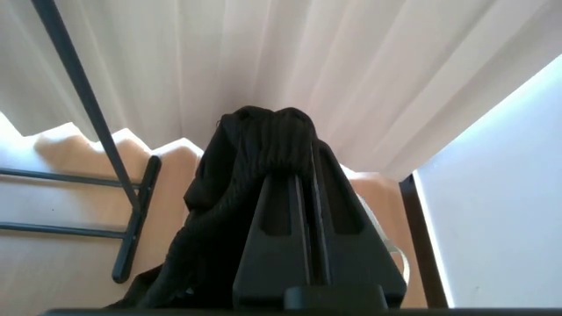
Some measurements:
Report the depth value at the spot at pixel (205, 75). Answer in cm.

75.1 centimetres, roughly.

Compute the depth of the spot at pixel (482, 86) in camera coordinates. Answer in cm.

It's 76.9 centimetres away.

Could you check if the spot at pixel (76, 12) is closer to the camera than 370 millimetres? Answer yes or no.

no

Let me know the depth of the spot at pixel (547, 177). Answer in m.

It's roughly 0.678 metres from the lens.

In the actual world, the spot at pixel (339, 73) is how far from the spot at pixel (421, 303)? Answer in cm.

Approximately 83.2 centimetres.

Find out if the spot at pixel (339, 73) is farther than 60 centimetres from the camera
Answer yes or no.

yes

